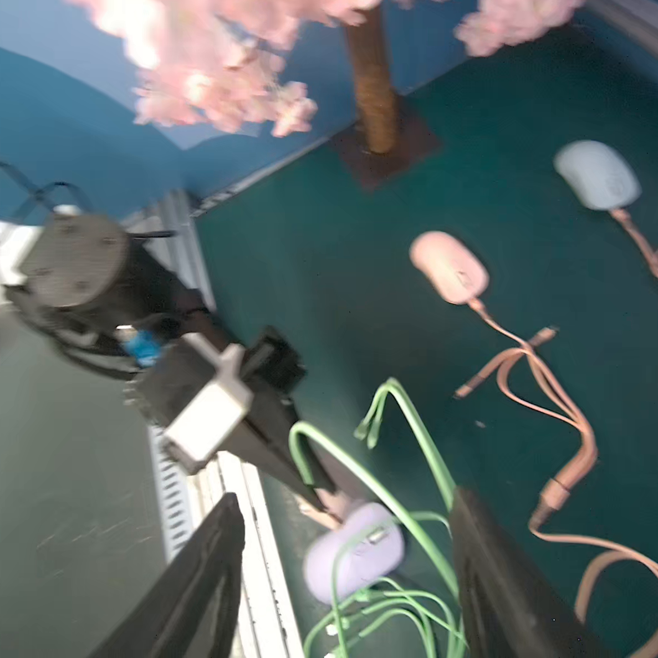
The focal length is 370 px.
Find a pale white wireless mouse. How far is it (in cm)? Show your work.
Location: (602, 180)
Edges: (573, 142), (622, 207)
Size in the image = sqrt((622 - 573)^2 + (207 - 142)^2) = 81 px
Real size ≈ 10.5 cm
Depth = focal length * real size / size in the image = 370 * 10.5 / 81 = 48.0 cm
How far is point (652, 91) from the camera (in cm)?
54.3
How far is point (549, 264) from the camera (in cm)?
47.9
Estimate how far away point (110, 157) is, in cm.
61.0
